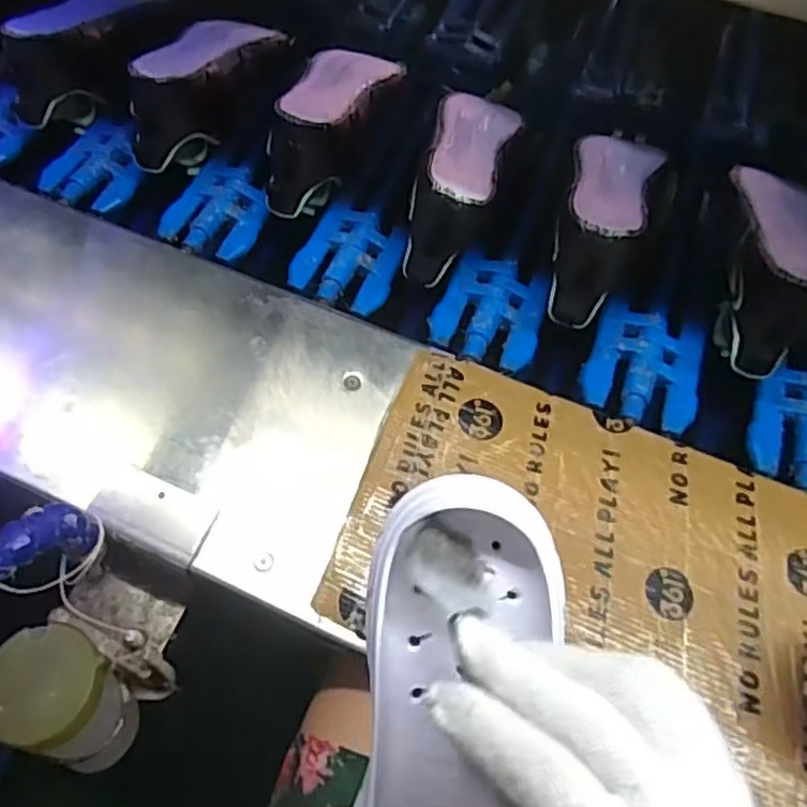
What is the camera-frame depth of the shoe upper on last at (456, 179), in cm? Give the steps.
Edge pixels: (486, 98), (415, 284)
Real size across the view: about 18.7 cm
Apparent size = sqrt((486 - 415)^2 + (284 - 98)^2) = 199 px
Focal length: about 710 px
Distance from the camera = focal length * real size / apparent size = 710 * 18.7 / 199 = 66.7 cm
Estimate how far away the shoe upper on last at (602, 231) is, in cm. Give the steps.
Edge pixels: (628, 140), (582, 329)
Real size across the view: about 17.2 cm
Apparent size = sqrt((628 - 582)^2 + (329 - 140)^2) = 195 px
Distance from the camera = focal length * real size / apparent size = 710 * 17.2 / 195 = 62.6 cm
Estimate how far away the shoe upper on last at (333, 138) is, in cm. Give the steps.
Edge pixels: (376, 56), (271, 213)
Real size across the view: about 18.3 cm
Apparent size = sqrt((376 - 271)^2 + (213 - 56)^2) = 189 px
Distance from the camera = focal length * real size / apparent size = 710 * 18.3 / 189 = 68.7 cm
